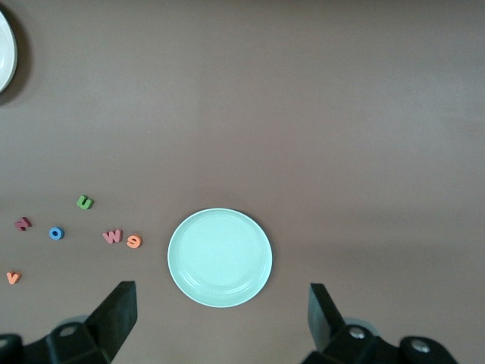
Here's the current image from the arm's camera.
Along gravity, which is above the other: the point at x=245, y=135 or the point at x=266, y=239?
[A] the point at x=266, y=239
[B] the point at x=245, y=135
[A] the point at x=266, y=239
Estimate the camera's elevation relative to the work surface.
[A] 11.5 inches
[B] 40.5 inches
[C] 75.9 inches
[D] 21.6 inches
[D] 21.6 inches
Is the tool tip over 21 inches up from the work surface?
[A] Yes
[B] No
[B] No
